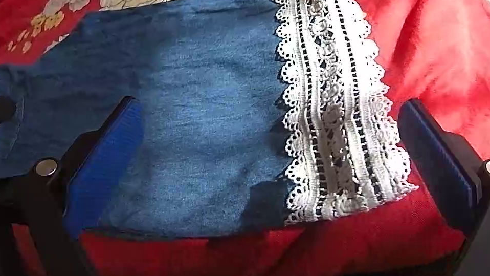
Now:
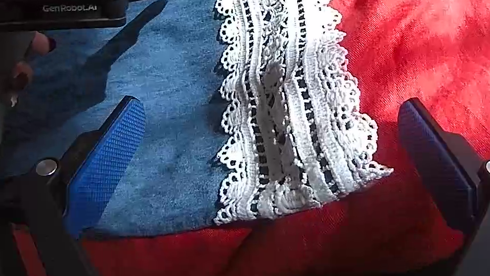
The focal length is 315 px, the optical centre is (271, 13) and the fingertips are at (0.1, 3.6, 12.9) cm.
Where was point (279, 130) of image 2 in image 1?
[335, 156]
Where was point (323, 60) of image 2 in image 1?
[374, 108]
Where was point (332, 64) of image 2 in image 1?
[381, 111]
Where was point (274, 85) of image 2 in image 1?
[333, 122]
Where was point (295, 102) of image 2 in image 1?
[353, 137]
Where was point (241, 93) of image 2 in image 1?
[303, 125]
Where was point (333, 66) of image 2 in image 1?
[382, 113]
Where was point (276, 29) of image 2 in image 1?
[332, 77]
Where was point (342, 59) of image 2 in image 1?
[389, 108]
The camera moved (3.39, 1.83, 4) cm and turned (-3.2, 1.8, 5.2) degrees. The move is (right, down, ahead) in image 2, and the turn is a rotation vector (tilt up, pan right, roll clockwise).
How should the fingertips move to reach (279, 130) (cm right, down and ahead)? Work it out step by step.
Same point in image 1: (335, 156)
Lens distortion: too large to triangulate
Depth by eye ~ 12.3 cm
Right of the camera ~ 0.3 cm
Down from the camera ~ 4.8 cm
From the fingertips = (right, down, depth) - fingertips = (0.3, 4.8, 12.3) - (0.1, 3.6, 12.9) = (0.2, 1.2, -0.6) cm
Would closing now pinch that exact spot? yes
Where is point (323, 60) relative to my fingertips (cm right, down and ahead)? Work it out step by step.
Same point in image 1: (374, 108)
Lens distortion: too large to triangulate
Depth by eye ~ 11.9 cm
Right of the camera = (x - centre x) * depth / focal length = (323 - 271) * 11.9 / 315 = 2.0 cm
Down from the camera = (y - centre y) * depth / focal length = (60 - 13) * 11.9 / 315 = 1.8 cm
From the fingertips = (right, down, depth) - fingertips = (2.0, 1.8, 11.9) - (0.1, 3.6, 12.9) = (1.9, -1.8, -1.0) cm
Would closing now pinch that exact spot? no
